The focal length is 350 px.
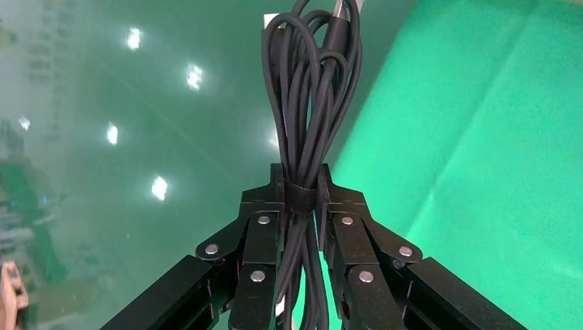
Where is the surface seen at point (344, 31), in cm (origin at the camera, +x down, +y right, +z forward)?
(-5.6, 2.2, 14.9)

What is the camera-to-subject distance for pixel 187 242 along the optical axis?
2.039 feet

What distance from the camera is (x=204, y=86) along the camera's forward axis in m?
0.556

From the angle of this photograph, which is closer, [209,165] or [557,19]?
[557,19]

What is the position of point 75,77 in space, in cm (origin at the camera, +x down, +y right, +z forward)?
(-21.6, -53.2, 84.7)

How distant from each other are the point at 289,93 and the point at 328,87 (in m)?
0.018

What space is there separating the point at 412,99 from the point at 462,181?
9.8cm

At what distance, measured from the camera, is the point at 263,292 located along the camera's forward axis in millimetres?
89

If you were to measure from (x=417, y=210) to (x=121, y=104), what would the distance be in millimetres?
620

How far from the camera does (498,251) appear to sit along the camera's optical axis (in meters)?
0.347

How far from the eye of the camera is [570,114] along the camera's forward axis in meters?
0.306

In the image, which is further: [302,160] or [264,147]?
[264,147]

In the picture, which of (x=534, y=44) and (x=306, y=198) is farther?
(x=534, y=44)

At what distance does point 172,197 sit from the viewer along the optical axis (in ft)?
2.090

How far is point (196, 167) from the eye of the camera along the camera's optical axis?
0.586m

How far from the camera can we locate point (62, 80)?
0.895 m

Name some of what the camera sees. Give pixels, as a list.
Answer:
- data cable (311, 92)

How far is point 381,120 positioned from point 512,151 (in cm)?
12.9
